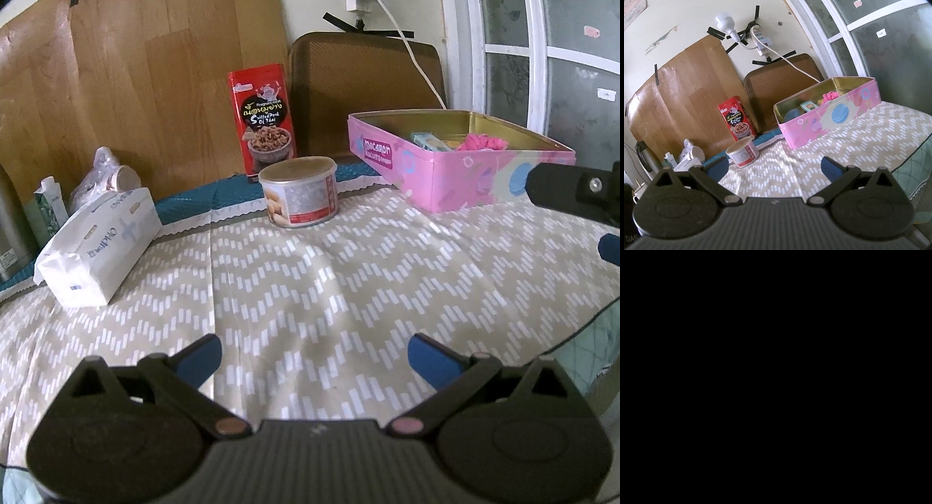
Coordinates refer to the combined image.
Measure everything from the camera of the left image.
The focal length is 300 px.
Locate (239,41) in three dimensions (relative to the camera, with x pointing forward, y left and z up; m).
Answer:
(0.445, 0.134, 0.397)

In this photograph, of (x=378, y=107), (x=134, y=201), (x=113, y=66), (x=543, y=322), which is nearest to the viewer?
(x=543, y=322)

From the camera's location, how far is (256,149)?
17.66 inches

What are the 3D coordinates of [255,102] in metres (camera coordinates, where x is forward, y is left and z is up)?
(0.414, 0.085, 0.230)

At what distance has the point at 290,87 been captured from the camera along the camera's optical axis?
1.711 ft

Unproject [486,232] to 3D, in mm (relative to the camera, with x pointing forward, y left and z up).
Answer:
(266, -179, 22)

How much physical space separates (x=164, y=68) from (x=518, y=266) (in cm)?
61.8

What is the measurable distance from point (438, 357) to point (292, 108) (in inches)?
21.62

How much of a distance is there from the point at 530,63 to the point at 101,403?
69.8cm

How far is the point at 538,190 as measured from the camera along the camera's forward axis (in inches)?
3.67

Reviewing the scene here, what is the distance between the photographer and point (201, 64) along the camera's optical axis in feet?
1.476

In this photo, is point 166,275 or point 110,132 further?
point 110,132

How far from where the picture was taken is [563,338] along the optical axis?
151 mm

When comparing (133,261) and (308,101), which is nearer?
(133,261)

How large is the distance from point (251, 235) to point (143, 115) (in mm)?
387

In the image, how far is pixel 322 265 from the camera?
0.252 metres

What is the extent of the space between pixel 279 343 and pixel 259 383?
3.3 centimetres

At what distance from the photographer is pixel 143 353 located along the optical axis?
0.633ft

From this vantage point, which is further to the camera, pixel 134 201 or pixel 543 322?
pixel 134 201

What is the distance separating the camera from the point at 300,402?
154 millimetres

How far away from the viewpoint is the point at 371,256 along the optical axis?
0.845 ft

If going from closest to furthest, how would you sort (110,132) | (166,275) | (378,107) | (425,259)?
(425,259), (166,275), (110,132), (378,107)

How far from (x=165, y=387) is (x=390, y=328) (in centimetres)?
15.4
